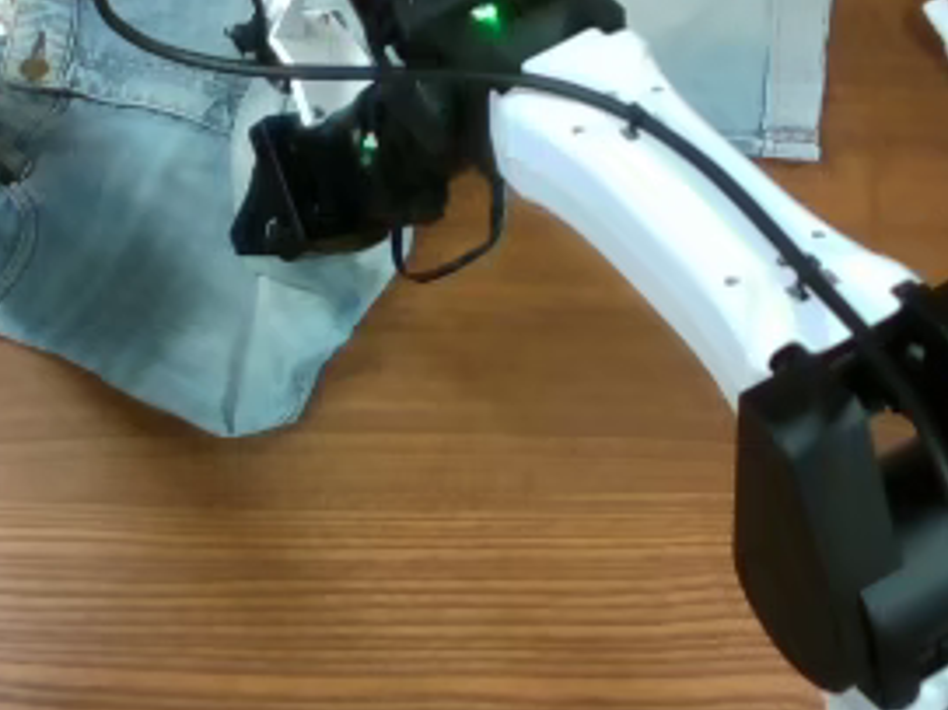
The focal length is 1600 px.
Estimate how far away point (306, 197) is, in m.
0.763
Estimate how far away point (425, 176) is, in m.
0.744
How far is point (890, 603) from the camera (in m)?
0.518
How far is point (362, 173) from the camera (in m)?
0.755
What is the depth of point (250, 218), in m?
0.847
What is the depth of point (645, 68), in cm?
60.1
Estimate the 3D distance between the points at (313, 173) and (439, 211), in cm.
8.2
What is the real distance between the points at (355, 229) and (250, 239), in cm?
9.2
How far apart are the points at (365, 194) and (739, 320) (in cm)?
27.7
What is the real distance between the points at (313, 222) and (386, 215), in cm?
4.2
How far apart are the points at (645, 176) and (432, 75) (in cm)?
11.3
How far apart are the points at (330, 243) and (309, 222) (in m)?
0.019
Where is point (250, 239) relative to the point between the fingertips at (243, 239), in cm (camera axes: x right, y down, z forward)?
0.4, 0.1, -1.2
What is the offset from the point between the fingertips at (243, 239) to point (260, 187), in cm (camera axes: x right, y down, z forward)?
1.1, -2.4, -3.7
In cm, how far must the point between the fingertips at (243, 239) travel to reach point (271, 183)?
4.9
